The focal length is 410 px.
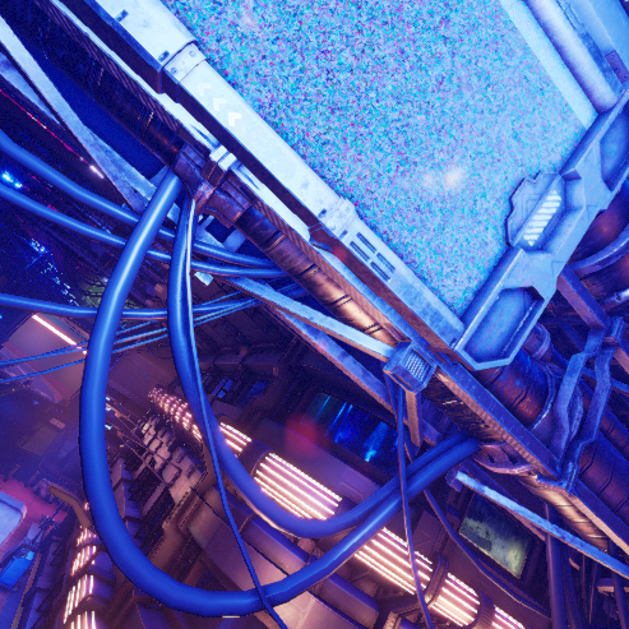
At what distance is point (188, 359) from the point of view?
413cm

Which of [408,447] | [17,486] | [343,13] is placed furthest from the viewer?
[17,486]

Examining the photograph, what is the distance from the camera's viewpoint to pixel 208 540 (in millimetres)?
9011

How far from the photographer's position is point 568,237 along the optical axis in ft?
11.4

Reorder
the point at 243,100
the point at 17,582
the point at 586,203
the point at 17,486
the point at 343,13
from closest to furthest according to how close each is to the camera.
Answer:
the point at 243,100, the point at 343,13, the point at 586,203, the point at 17,582, the point at 17,486

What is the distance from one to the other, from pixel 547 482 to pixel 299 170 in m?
4.55

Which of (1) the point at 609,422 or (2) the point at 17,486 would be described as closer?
(1) the point at 609,422

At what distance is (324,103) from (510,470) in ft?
16.1

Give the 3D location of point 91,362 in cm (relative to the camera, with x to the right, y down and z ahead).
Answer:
(-191, 41, 359)

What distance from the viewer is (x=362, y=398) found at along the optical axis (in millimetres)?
9992

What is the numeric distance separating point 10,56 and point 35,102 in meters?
1.20

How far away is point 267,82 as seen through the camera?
2.71 meters

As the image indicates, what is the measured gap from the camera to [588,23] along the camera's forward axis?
4657mm

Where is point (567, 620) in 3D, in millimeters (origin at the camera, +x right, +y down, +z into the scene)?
(4045, 4882, 6455)

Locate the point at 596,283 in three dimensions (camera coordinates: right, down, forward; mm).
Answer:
(3892, -425, 5470)

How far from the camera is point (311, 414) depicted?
10816 mm

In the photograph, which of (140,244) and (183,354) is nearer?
(140,244)

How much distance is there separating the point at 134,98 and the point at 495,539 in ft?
40.1

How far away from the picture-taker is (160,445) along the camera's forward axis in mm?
17167

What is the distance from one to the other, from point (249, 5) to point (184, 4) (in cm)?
41

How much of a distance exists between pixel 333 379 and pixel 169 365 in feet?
96.6

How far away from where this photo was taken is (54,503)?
27.9m

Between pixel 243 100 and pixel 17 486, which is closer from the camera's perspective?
pixel 243 100
